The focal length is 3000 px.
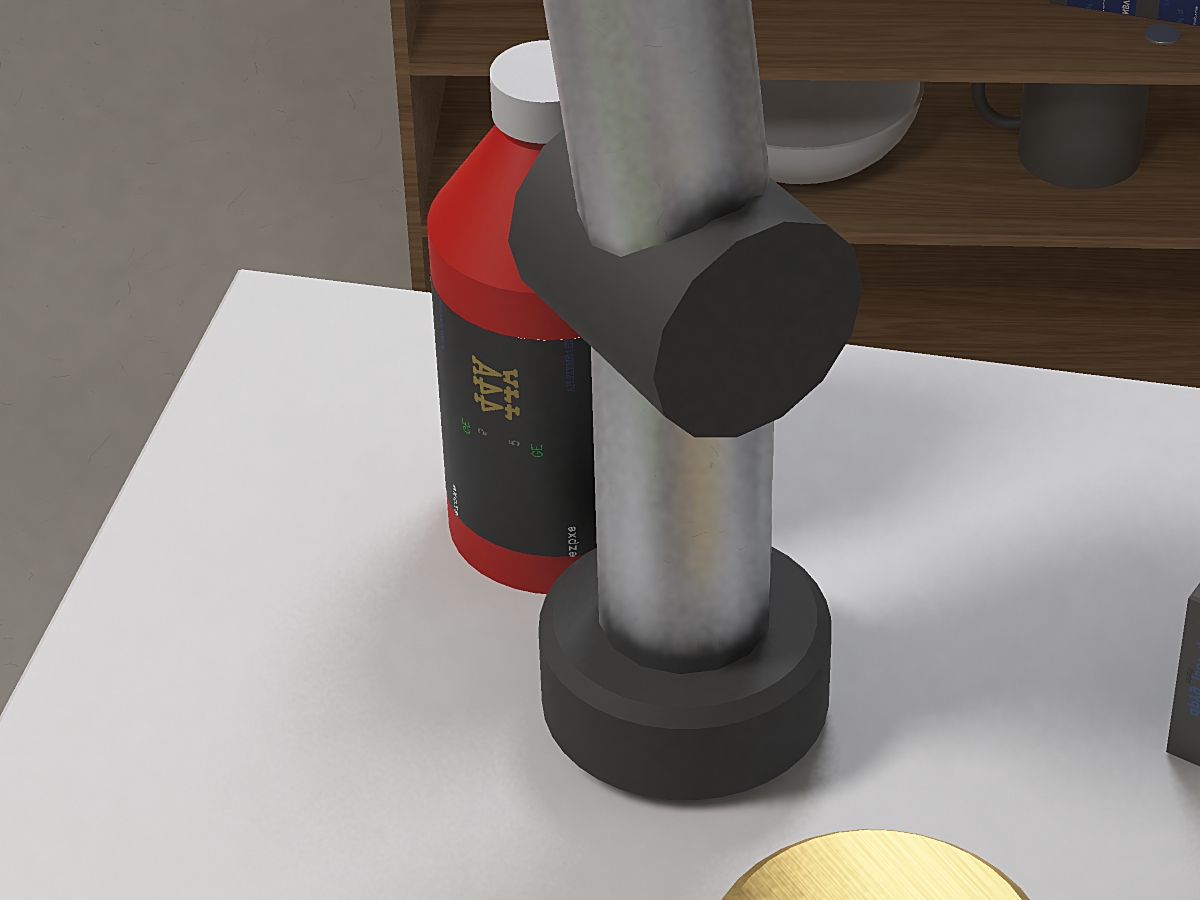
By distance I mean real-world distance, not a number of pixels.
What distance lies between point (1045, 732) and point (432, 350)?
0.811 ft

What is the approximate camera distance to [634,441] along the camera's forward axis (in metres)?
0.75

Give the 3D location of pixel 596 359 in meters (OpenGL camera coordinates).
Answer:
(-0.001, 0.023, -0.746)

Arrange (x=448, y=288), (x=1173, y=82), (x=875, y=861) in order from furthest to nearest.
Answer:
(x=1173, y=82)
(x=448, y=288)
(x=875, y=861)

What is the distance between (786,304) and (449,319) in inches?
5.48

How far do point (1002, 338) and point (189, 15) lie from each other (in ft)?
3.25

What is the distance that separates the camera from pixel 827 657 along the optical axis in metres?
0.81

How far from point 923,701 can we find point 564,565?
0.362ft

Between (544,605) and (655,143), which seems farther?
(544,605)

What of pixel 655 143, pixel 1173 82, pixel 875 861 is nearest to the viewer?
pixel 655 143

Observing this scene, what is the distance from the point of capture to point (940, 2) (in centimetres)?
205.6

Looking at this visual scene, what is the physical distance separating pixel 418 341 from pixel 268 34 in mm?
1901

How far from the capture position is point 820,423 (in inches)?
36.48

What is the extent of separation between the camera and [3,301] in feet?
8.22

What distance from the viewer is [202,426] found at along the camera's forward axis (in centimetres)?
93.2

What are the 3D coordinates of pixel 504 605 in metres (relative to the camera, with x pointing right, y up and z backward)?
(-0.028, -0.045, -0.867)

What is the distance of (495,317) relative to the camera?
2.653ft

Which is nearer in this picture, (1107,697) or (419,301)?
(1107,697)

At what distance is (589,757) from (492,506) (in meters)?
0.09

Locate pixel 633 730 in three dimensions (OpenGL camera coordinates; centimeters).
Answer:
(0.9, -7.4, -78.8)

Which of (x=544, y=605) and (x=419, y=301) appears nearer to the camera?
(x=544, y=605)

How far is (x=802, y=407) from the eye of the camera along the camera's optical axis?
3.060 feet

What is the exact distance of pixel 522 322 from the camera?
0.81m
